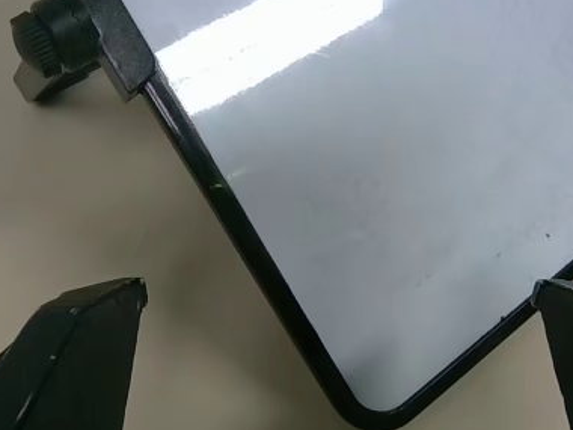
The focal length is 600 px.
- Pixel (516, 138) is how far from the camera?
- about 15.2cm
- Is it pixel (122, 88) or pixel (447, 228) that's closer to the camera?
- pixel (122, 88)
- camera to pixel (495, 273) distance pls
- about 14.7cm
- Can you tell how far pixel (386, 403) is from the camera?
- about 13.4cm
